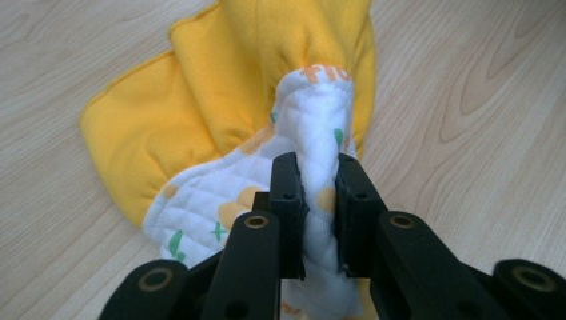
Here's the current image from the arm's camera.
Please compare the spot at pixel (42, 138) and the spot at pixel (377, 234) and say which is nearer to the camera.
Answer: Pretty sure it's the spot at pixel (377, 234).
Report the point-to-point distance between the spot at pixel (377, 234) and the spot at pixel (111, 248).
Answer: I'd say 14.6 centimeters.
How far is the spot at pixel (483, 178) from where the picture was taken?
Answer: The camera is 18.0 centimeters from the spot at pixel (483, 178).
